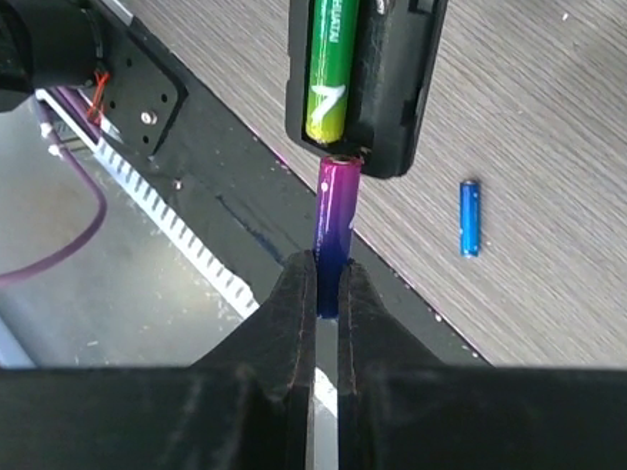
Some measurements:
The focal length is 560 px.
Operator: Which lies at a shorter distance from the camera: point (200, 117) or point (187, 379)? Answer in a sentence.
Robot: Between point (187, 379) and point (200, 117), the nearer to the camera turns out to be point (187, 379).
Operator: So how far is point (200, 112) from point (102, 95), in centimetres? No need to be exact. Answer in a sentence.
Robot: The segment joining point (200, 112) and point (102, 95) has a length of 9 cm.
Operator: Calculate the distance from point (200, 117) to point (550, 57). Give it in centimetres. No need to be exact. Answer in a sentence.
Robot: From point (200, 117) to point (550, 57) it is 23 cm.
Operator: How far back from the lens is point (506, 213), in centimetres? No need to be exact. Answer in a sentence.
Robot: From where the picture was taken, point (506, 213) is about 30 cm away.
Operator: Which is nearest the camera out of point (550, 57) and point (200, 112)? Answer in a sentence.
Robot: Of the two, point (550, 57) and point (200, 112), the one nearest the camera is point (550, 57).
